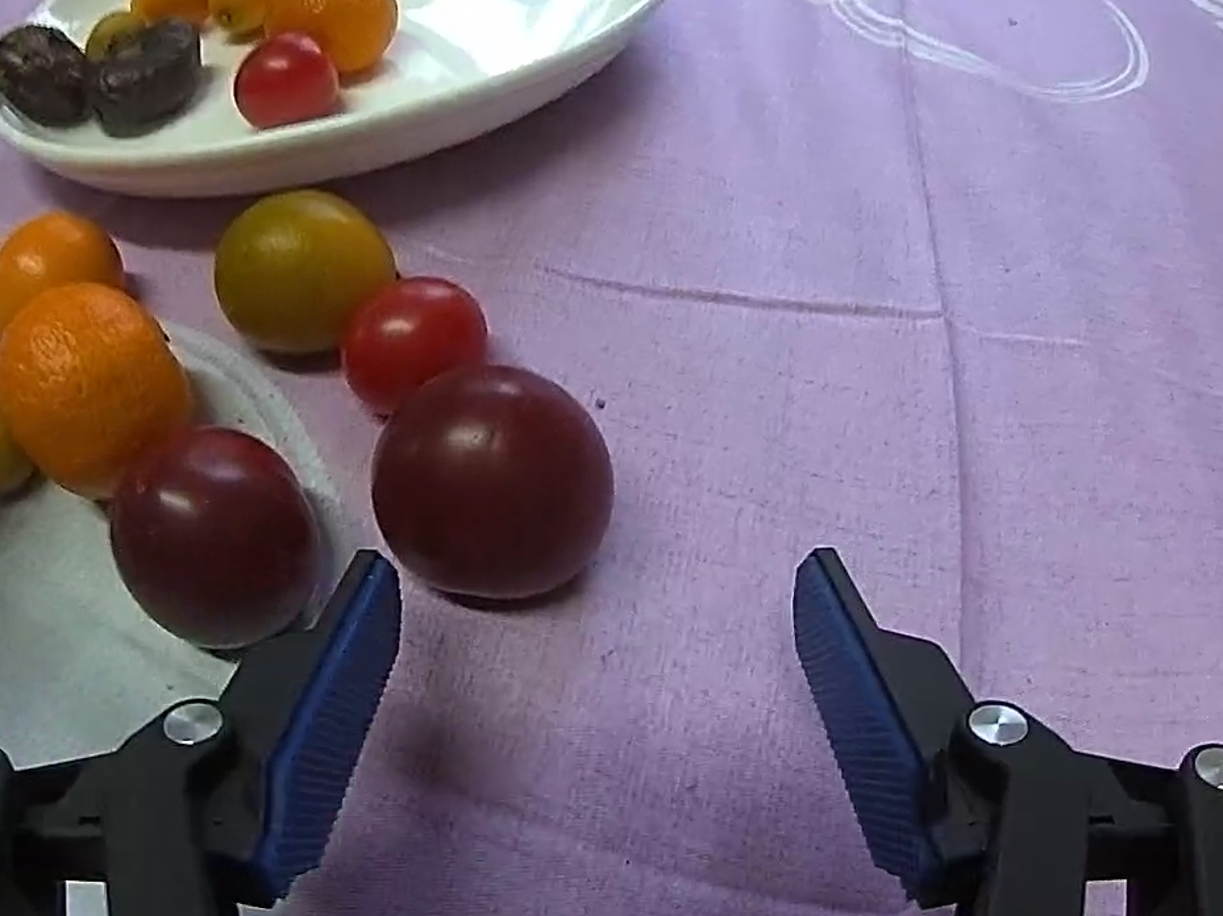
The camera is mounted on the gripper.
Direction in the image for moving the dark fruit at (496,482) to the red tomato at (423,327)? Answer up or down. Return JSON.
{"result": "up"}
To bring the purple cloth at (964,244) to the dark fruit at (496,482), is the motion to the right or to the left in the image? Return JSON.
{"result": "left"}
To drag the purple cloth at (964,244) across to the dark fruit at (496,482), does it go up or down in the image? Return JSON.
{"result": "down"}
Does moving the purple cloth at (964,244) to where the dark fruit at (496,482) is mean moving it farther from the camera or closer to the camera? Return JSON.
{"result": "closer"}
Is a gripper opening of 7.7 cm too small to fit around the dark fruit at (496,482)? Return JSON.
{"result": false}
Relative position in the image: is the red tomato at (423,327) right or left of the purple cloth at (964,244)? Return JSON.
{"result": "left"}
